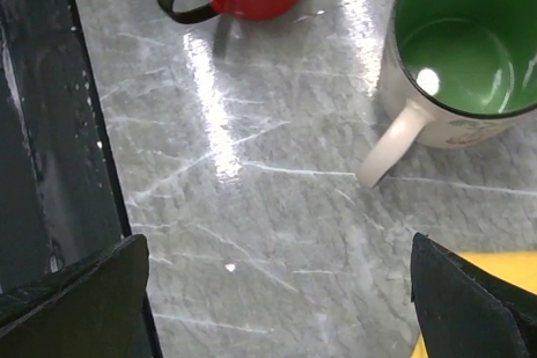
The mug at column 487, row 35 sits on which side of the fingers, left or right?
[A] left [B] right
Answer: B
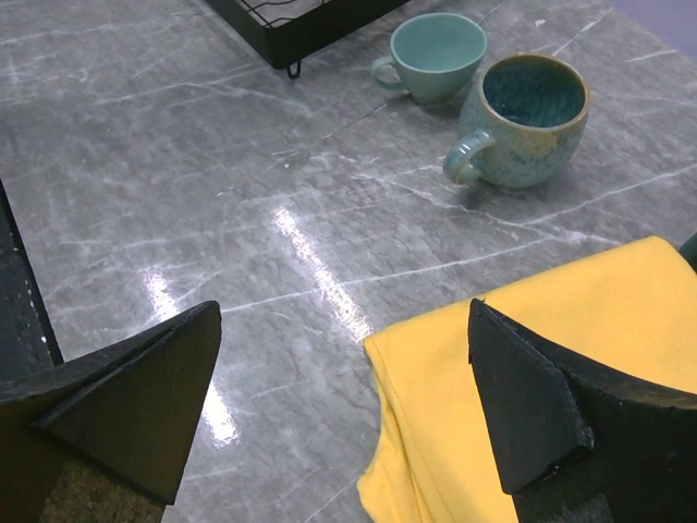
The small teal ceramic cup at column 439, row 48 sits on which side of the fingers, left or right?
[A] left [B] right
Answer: B
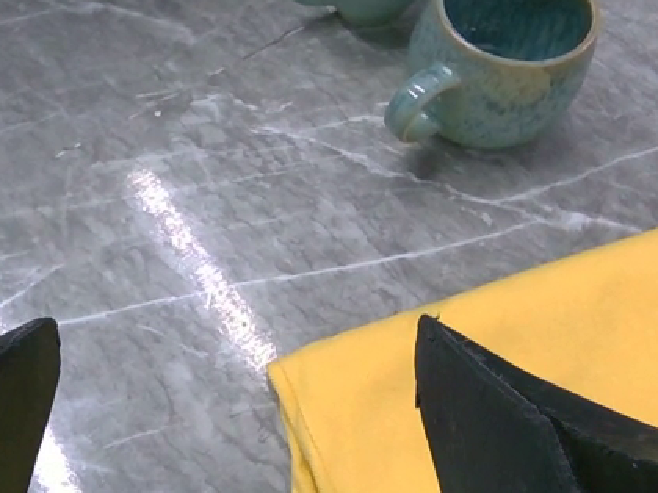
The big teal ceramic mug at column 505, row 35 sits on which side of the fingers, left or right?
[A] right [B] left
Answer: A
